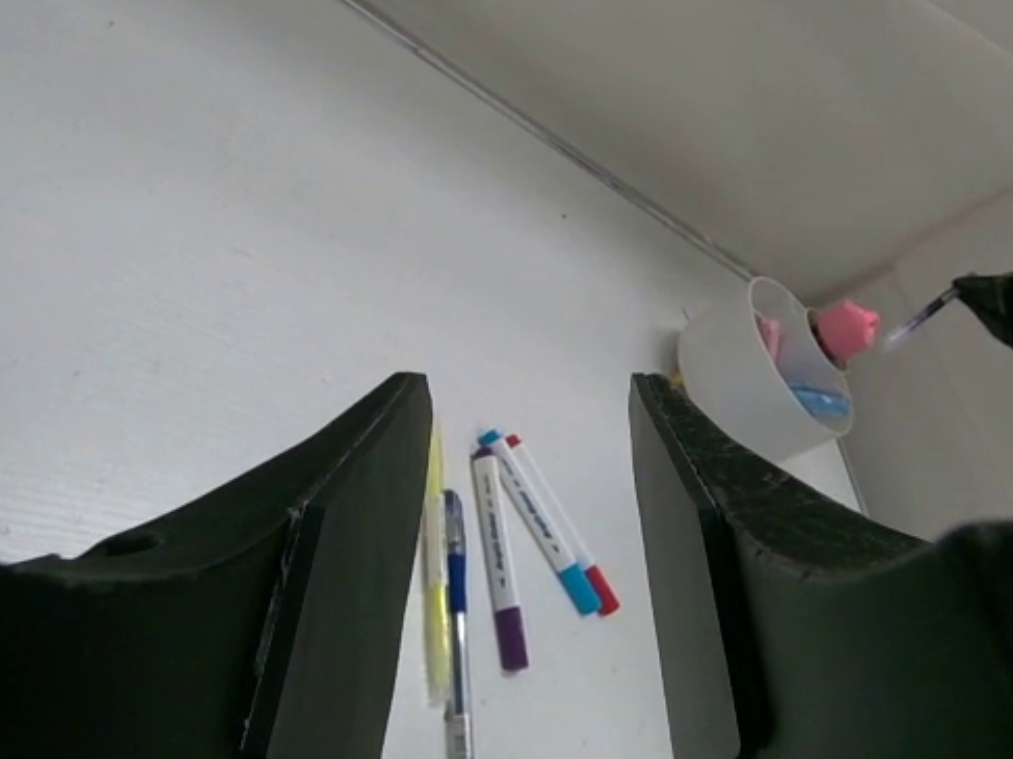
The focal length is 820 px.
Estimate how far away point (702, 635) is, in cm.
7.9
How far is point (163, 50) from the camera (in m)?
0.459
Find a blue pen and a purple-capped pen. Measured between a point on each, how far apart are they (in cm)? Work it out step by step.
Blue pen: at (458, 708), depth ≈ 38.0 cm
Purple-capped pen: at (508, 624), depth ≈ 42.3 cm
Gap in the image plane ≈ 3.1 cm
Depth gap = 42.3 − 38.0 = 4.3 cm
Straight-line distance = √(gap in the image plane² + depth gap²) = √(3.1² + 4.3²) = 5.3 cm
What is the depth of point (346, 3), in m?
0.626
